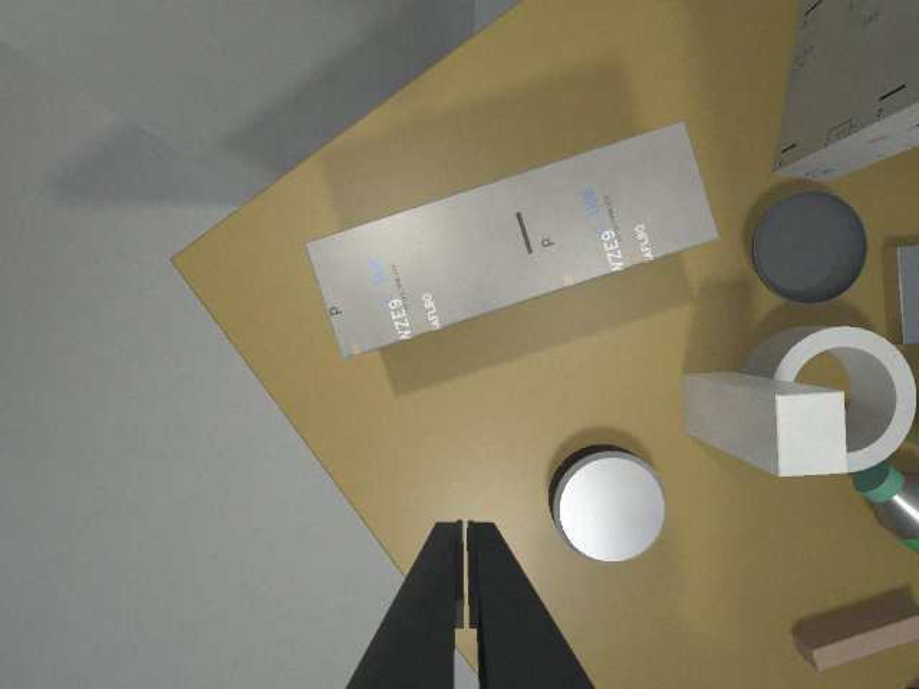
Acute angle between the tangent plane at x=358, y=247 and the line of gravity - 90 deg
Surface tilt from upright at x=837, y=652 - 89 deg
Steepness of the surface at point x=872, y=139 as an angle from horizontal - 90 deg
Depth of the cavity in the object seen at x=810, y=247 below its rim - 17 millimetres
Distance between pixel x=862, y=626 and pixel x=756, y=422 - 236 millimetres
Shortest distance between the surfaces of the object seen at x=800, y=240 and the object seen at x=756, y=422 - 64 millimetres
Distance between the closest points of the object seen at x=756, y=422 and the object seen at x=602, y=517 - 41 millimetres
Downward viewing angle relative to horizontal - 88 deg
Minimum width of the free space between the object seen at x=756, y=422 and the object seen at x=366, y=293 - 92 millimetres
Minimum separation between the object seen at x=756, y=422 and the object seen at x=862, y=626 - 169 millimetres
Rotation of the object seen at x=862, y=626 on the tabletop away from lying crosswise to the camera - 19 deg
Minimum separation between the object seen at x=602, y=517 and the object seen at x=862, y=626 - 145 millimetres
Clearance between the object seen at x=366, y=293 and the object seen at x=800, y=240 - 79 millimetres
